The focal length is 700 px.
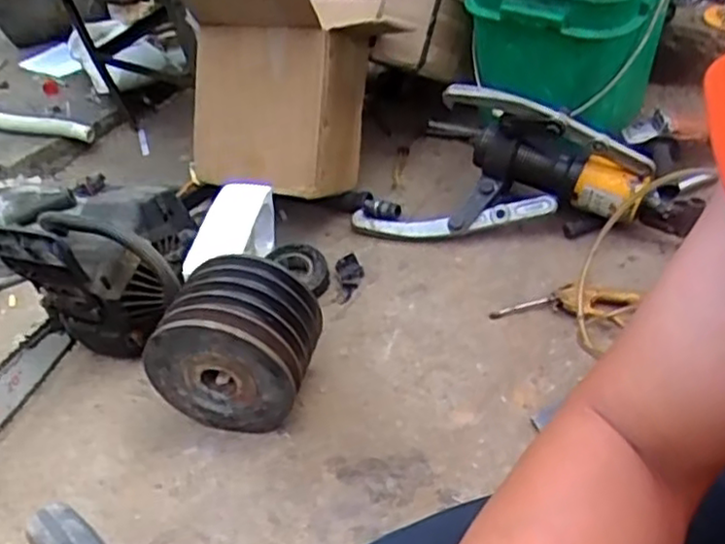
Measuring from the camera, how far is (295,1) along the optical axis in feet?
3.046

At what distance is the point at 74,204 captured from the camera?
1.272 m

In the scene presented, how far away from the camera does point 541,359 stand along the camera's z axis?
3.186ft

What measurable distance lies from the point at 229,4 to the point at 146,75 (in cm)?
39.4

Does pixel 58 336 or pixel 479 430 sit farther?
pixel 58 336

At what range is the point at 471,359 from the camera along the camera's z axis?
100.2cm

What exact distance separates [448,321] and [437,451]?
0.202 meters

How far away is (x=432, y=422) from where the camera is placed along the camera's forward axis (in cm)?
95.7

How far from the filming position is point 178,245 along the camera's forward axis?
1073 millimetres

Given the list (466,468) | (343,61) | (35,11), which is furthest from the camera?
(35,11)

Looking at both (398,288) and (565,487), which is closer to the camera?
(565,487)

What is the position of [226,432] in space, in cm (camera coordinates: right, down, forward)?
(-19.3, 22.9, 100.2)

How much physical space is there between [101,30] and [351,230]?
516mm

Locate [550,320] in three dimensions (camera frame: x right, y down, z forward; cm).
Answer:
(26.6, 6.8, 99.3)

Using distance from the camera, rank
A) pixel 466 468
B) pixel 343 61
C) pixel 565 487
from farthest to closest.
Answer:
pixel 343 61, pixel 466 468, pixel 565 487

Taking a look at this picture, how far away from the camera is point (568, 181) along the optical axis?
39.39 inches

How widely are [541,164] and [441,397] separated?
1.182ft

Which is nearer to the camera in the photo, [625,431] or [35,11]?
[625,431]

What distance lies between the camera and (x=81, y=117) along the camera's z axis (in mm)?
1291

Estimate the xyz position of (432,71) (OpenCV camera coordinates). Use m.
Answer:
(0.110, -0.313, 1.097)

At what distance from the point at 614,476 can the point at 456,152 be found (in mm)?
878

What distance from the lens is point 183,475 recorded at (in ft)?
3.148

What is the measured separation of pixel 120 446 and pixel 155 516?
0.128 metres
